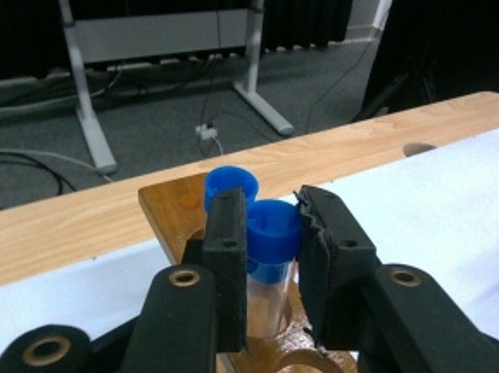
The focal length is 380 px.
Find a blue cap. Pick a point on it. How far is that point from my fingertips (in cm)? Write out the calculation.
Where the fingertips would meet: pixel (268, 232), depth ≈ 11.4 cm
Blue cap: pixel (273, 218), depth ≈ 9.3 cm
Ahead = object depth − fingertip depth = 9.3 − 11.4 = -2.1 cm
Right of the fingertips ≈ 0.0 cm
Down from the fingertips ≈ -0.5 cm
Straight-line distance = √(ahead² + right² + down²) = √((-2.1)² + 0.0² + (-0.5)²) = 2.2 cm
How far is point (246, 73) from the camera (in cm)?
174.1
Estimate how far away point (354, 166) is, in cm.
38.0
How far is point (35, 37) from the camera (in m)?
1.72
